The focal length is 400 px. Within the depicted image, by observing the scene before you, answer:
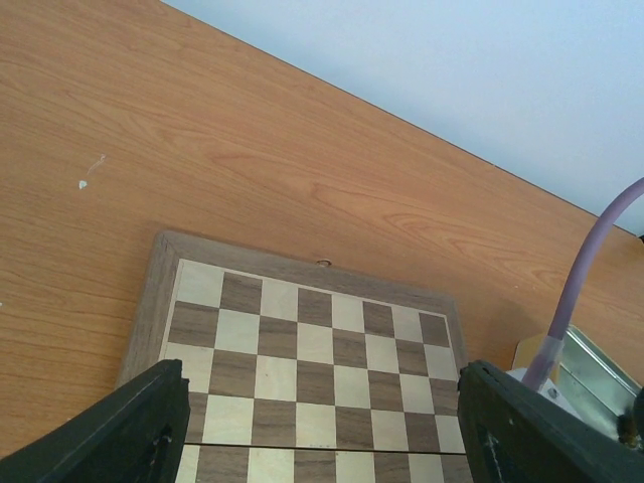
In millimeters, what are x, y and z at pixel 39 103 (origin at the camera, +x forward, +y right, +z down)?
(327, -235, -117)

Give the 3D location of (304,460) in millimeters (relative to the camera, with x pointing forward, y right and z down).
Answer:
(256, -10, 142)

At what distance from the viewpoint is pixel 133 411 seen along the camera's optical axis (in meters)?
0.07

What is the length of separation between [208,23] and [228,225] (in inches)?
12.30

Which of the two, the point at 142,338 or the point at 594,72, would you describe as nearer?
the point at 142,338

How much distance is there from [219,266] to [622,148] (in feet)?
2.16

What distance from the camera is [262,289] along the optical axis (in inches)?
12.05

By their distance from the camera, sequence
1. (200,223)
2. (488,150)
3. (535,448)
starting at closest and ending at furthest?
(535,448)
(200,223)
(488,150)

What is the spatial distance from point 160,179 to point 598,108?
59.9 cm

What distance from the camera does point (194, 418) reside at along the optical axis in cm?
24.0

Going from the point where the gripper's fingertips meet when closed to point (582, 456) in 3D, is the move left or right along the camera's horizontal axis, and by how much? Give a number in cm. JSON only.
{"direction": "right", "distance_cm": 3.4}

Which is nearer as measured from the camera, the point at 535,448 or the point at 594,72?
the point at 535,448

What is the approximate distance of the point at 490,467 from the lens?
7.9cm

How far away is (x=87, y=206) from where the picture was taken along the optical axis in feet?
0.99

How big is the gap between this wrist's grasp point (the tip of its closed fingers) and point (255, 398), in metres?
0.19

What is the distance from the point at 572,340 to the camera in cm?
41.9

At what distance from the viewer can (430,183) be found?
524 mm

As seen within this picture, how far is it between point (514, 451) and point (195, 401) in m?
0.22

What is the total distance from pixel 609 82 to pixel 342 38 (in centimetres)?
36.6

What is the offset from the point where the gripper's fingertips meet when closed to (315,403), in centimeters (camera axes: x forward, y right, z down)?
(18.4, -0.4, 7.9)

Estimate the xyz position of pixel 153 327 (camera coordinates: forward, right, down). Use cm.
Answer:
(25.5, -10.8, 5.5)

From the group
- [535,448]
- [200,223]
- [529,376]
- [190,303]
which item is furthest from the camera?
[200,223]

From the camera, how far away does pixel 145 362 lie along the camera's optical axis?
0.24 metres

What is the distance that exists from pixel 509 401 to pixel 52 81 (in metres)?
0.42

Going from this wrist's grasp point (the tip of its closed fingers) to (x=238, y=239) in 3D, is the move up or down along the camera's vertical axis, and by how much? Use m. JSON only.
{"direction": "up", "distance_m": 0.037}

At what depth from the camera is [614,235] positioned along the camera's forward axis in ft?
2.31

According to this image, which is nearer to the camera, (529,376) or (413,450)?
(529,376)
